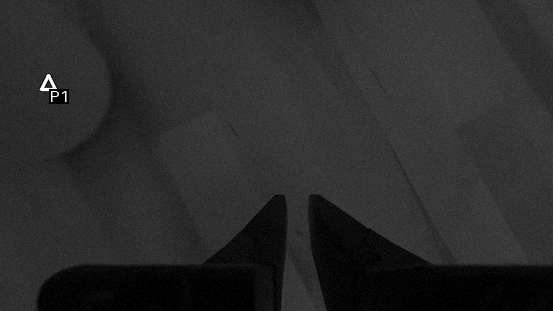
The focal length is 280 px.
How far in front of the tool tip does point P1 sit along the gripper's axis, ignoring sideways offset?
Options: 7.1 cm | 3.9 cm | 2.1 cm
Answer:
7.1 cm
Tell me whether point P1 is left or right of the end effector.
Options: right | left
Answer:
left
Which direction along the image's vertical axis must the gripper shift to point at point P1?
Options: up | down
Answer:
up
